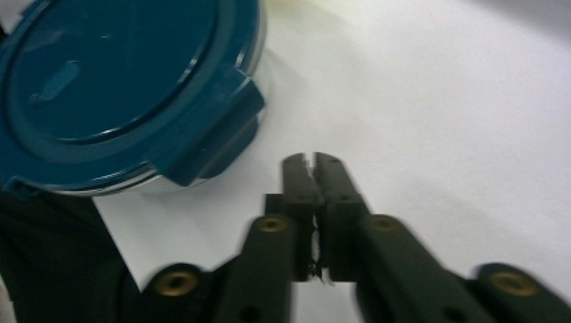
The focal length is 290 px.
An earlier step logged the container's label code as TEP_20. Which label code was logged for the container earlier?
The label code logged for the container was TEP_20.
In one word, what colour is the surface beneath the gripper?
White
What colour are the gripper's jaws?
Black
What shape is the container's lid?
The lid is round.
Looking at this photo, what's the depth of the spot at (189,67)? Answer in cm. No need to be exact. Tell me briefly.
12cm or so.
